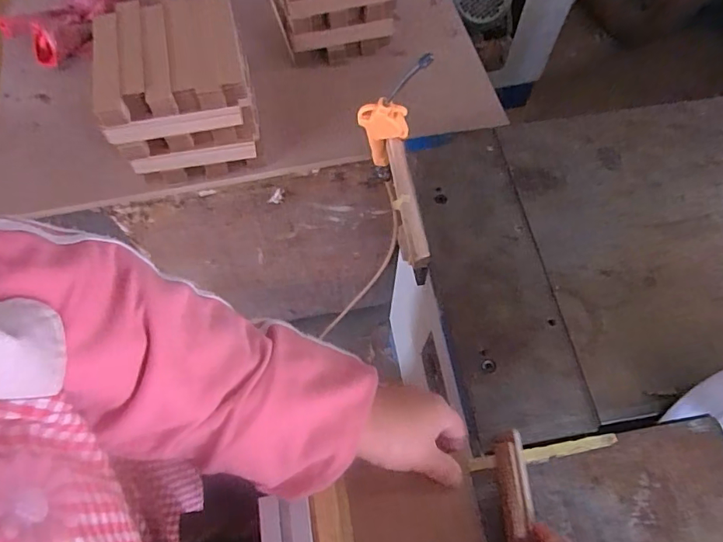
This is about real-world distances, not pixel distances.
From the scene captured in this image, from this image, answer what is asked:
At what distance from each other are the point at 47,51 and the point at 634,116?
850 millimetres

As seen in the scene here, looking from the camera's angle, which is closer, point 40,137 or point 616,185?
point 616,185

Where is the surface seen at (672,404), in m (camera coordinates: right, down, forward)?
(0.290, 0.125, 0.450)

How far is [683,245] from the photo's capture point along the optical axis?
526 millimetres

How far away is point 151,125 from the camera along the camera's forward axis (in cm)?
56.6

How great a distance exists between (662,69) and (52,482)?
1.99 metres

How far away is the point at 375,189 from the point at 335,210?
8.1 centimetres

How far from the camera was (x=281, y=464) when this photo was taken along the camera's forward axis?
32.3cm

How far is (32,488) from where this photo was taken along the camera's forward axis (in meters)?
0.19

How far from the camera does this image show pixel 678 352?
1.558ft

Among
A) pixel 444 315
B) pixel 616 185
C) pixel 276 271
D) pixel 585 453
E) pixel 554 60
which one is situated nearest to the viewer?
pixel 585 453

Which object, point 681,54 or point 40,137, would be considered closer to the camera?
point 40,137

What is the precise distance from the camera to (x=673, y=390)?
45.5 cm

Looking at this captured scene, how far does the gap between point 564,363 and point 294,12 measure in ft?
1.87

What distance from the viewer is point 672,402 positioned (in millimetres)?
450

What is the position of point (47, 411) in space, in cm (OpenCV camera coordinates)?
(-14.0, 6.3, 21.5)

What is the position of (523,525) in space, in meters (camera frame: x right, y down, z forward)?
(0.131, 0.205, 0.388)

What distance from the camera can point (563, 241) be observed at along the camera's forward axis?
0.53m

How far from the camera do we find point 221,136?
61.1cm

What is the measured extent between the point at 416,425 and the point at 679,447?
248mm

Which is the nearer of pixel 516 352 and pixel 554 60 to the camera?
pixel 516 352

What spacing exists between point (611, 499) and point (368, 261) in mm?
661

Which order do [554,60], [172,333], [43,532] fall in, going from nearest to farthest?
[43,532] < [172,333] < [554,60]
